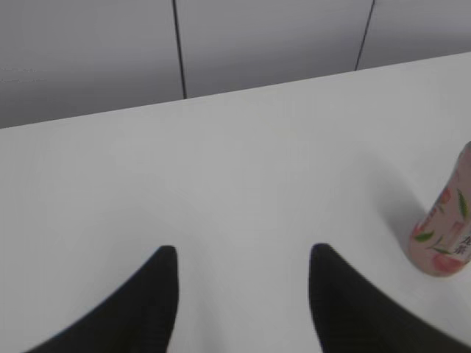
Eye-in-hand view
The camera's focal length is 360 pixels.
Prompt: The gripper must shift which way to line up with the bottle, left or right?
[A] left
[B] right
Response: B

